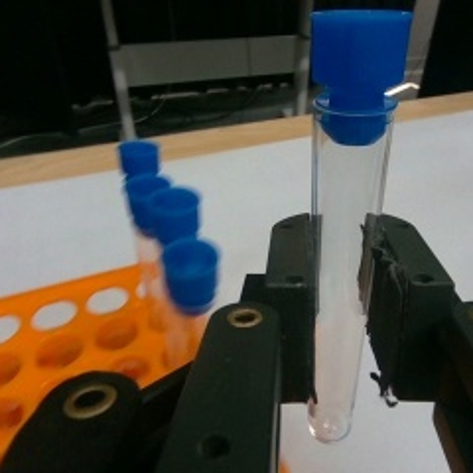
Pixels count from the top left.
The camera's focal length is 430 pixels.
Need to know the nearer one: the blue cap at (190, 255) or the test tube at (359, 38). The test tube.
